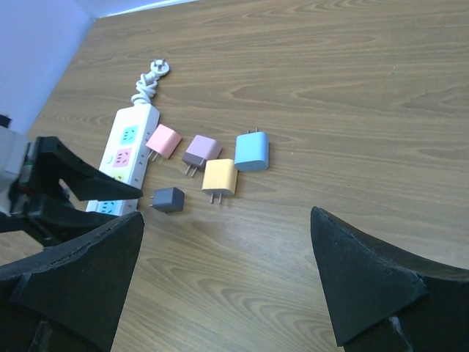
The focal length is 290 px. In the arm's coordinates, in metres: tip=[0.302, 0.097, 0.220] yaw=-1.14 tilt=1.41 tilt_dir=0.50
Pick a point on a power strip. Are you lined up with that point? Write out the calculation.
Power strip: pixel (124, 161)
Spot straight below the gripper: (308, 279)
Offset right in the image ≈ -0.256 m
Offset up in the image ≈ 0.195 m
Image right, in the arm's axes = (cos(yaw), sin(yaw)) = (cos(-1.14), sin(-1.14)) = (0.418, -0.909)
Image up, in the arm's axes = (-sin(yaw), cos(yaw)) = (0.909, 0.418)
Move = offset right × image right + offset up × image up = -0.256 × (0.418, -0.909) + 0.195 × (0.909, 0.418) = (0.070, 0.314) m
Goal = tip + move = (0.302, 0.097) + (0.070, 0.314) = (0.372, 0.411) m
Distance to move = √(0.070² + 0.314²) = 0.322 m
Lined up (within 0.02 m)? 0.322 ≥ 0.02, so no
